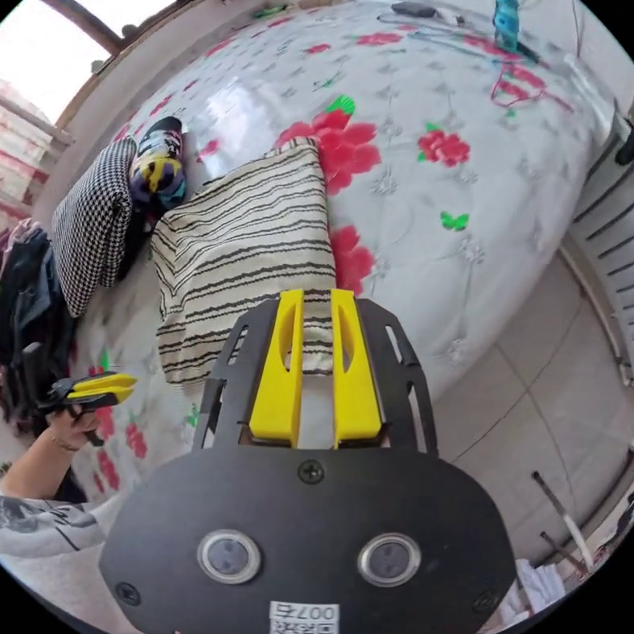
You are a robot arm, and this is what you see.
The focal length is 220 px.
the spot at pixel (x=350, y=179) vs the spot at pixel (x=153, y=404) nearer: the spot at pixel (x=350, y=179)
